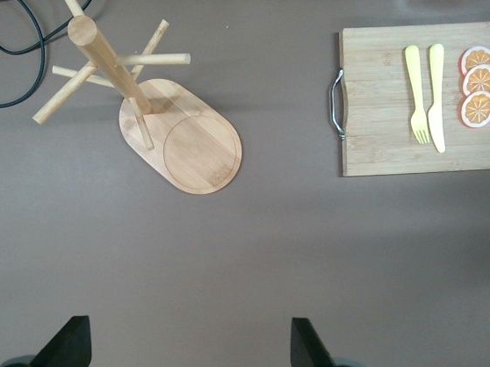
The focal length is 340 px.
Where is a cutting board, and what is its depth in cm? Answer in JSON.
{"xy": [379, 145], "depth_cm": 56.1}
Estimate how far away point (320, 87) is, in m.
0.568
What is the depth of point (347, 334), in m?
0.599
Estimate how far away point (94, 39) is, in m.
0.278
